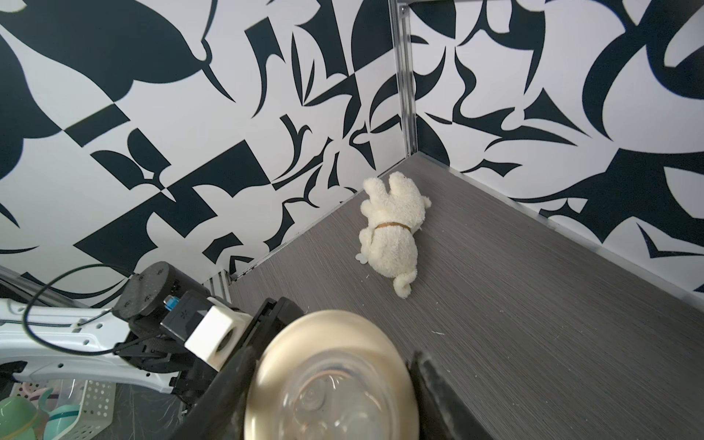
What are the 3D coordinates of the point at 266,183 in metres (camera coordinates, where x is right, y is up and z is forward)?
(-0.204, 0.099, 0.686)

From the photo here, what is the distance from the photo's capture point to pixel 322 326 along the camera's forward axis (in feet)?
0.284

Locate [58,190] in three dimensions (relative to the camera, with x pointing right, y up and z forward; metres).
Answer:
(-0.546, 0.058, 0.479)

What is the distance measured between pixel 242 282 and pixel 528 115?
78.4 cm

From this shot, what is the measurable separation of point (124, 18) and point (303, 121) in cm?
35.9

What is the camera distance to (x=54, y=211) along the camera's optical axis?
1.616ft

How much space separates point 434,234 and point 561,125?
12.03 inches

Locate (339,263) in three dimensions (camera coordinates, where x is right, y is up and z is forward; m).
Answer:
(0.001, -0.101, 0.650)

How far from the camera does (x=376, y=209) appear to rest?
23.05 inches

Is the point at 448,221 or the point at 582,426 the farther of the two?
the point at 448,221

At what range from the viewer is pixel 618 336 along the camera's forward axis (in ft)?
1.289

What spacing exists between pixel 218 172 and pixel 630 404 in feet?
2.729

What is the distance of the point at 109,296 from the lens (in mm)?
635

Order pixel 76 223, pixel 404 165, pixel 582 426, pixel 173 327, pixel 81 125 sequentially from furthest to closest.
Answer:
pixel 404 165, pixel 76 223, pixel 81 125, pixel 582 426, pixel 173 327

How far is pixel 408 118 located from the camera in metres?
0.774

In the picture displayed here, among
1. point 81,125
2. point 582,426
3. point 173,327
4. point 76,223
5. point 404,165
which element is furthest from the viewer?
point 404,165

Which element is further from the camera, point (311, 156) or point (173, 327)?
point (311, 156)

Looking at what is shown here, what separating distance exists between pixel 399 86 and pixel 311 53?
0.287 metres

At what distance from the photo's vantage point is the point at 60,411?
1.794ft

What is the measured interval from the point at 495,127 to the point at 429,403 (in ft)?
2.109

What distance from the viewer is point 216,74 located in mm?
506

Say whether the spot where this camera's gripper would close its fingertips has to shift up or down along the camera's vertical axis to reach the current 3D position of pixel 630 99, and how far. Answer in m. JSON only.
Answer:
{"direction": "up", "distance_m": 0.219}

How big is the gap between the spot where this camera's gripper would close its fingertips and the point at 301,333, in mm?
22

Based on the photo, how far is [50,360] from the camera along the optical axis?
0.331 m

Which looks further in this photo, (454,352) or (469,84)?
(469,84)

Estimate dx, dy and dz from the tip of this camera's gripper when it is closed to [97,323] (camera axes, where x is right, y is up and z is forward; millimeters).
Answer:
(-300, -67, 210)

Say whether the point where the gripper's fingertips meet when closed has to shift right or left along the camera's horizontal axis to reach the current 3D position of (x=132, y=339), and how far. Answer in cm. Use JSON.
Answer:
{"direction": "left", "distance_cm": 25.1}
